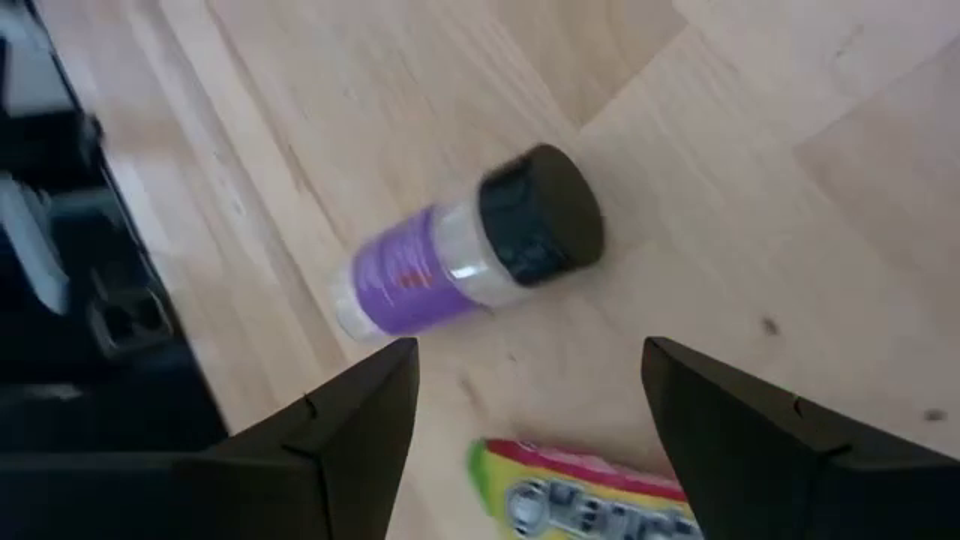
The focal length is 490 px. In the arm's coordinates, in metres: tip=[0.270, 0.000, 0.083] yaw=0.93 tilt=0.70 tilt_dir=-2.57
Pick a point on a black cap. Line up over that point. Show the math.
Black cap: at (536, 215)
Where the gripper would land: (654, 303)
Gap right in the image: about -0.022 m
Gap up in the image: about 0.031 m
Image right, in the arm's axes = (cos(yaw), sin(yaw)) = (cos(0.93), sin(0.93)) = (0.598, 0.802)
Image up, in the arm's axes = (-sin(yaw), cos(yaw)) = (-0.802, 0.598)
Move = gap right * image right + gap up * image up = -0.022 * (0.598, 0.802) + 0.031 * (-0.802, 0.598) = (-0.038, 0.001) m
Target = tip + move = (0.270, 0.000) + (-0.038, 0.001) = (0.232, 0.001) m
Distance to move = sqrt((-0.038)^2 + 0.001^2) = 0.038 m
Already lined up (within 0.02 m)? 0.038 >= 0.02, so no
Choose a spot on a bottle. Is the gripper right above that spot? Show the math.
Bottle: at (473, 246)
Where the gripper would land: (654, 303)
Gap right in the image: about -0.044 m
Gap up in the image: about 0.021 m
Image right, in the arm's axes = (cos(yaw), sin(yaw)) = (cos(0.93), sin(0.93)) = (0.598, 0.802)
Image up, in the arm's axes = (-sin(yaw), cos(yaw)) = (-0.802, 0.598)
Move = gap right * image right + gap up * image up = -0.044 * (0.598, 0.802) + 0.021 * (-0.802, 0.598) = (-0.043, -0.023) m
Target = tip + move = (0.270, 0.000) + (-0.043, -0.023) = (0.227, -0.023) m
Distance to move = sqrt((-0.043)^2 + (-0.023)^2) = 0.049 m
Lined up (within 0.02 m)? 0.049 >= 0.02, so no
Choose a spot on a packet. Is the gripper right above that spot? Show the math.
Packet: at (602, 503)
Where the gripper would land: (654, 303)
Gap right in the image: about -0.007 m
Gap up in the image: about -0.068 m
Image right, in the arm's axes = (cos(yaw), sin(yaw)) = (cos(0.93), sin(0.93)) = (0.598, 0.802)
Image up, in the arm's axes = (-sin(yaw), cos(yaw)) = (-0.802, 0.598)
Move = gap right * image right + gap up * image up = -0.007 * (0.598, 0.802) + (-0.068) * (-0.802, 0.598) = (0.050, -0.046) m
Target = tip + move = (0.270, 0.000) + (0.050, -0.046) = (0.320, -0.046) m
Distance to move = sqrt(0.050^2 + (-0.046)^2) = 0.068 m
Lined up (within 0.02 m)? 0.068 >= 0.02, so no
